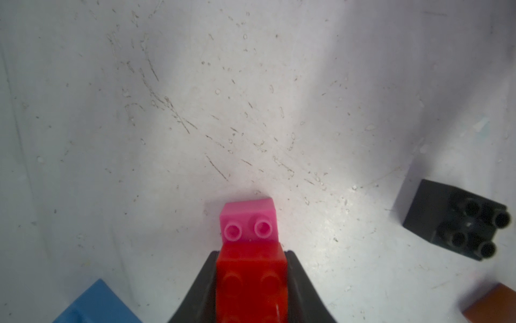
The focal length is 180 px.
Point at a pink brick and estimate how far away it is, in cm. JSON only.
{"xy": [248, 218], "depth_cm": 9.7}
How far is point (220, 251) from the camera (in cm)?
8.7
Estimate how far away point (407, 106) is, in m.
0.11
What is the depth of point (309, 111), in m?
0.11
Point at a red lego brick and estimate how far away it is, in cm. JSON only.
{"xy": [251, 295], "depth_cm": 7.5}
